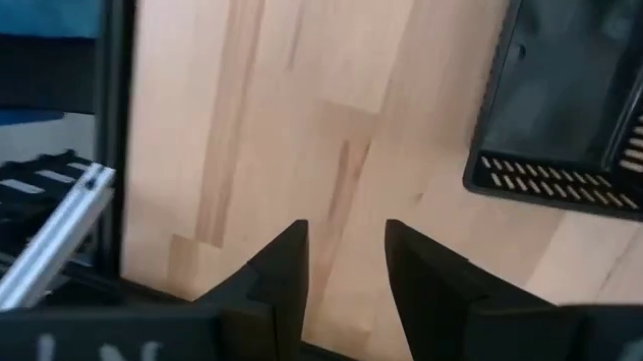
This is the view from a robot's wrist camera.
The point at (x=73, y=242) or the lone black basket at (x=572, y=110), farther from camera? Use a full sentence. Given the point at (x=73, y=242) and the lone black basket at (x=572, y=110), the farther one from the lens is the point at (x=73, y=242).
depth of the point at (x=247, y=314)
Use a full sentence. Looking through the camera, the point at (x=247, y=314) is about 0.041 m away.
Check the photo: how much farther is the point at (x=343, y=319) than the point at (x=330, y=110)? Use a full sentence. Relative to the point at (x=330, y=110), the point at (x=343, y=319) is further back by 0.042 m.
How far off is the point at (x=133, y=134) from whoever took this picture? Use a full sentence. The range from the camera to the point at (x=133, y=134) is 0.267 m.
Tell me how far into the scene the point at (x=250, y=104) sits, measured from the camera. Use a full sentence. The camera depth at the point at (x=250, y=104) is 0.242 m.
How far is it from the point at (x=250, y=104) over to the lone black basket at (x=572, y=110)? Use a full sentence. The distance of the point at (x=250, y=104) from the lone black basket at (x=572, y=110) is about 0.212 m.
